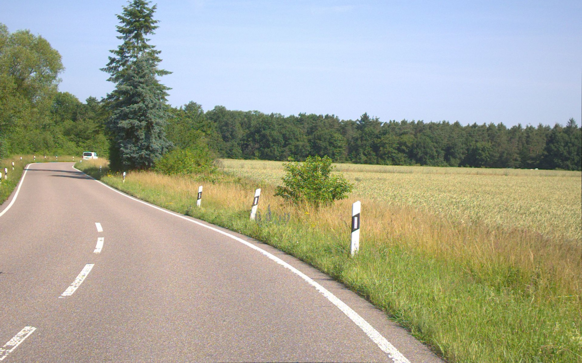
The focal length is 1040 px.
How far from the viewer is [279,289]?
12626mm

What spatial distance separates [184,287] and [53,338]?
148 inches

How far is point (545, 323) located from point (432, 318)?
1085 millimetres

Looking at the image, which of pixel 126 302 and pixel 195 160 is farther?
pixel 195 160

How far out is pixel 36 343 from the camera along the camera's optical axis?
899 centimetres

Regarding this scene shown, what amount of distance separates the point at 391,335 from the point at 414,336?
0.67 feet

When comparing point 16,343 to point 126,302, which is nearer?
point 16,343

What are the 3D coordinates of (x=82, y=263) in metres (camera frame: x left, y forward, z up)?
(3.19, 16.03, -1.31)

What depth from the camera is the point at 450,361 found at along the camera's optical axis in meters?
8.10

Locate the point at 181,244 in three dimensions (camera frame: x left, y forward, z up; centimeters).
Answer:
(204, 1979, -127)

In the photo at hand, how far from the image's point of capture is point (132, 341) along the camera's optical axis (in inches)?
355

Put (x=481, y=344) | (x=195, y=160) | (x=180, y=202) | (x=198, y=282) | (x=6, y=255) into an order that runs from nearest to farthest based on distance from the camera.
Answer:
(x=481, y=344), (x=198, y=282), (x=6, y=255), (x=180, y=202), (x=195, y=160)

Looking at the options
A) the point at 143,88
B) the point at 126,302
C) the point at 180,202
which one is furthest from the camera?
the point at 143,88

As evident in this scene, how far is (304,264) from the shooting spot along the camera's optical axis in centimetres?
1577

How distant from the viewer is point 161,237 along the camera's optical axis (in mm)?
21525

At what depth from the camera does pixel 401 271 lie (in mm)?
13028

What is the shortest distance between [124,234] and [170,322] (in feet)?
42.2

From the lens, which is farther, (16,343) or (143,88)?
(143,88)

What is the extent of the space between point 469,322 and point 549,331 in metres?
1.04

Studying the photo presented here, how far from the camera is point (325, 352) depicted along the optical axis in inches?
332

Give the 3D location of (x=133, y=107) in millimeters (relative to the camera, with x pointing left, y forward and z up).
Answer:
(11563, 77316, 5220)

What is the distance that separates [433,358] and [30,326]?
3.99 metres

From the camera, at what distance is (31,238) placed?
21699 millimetres
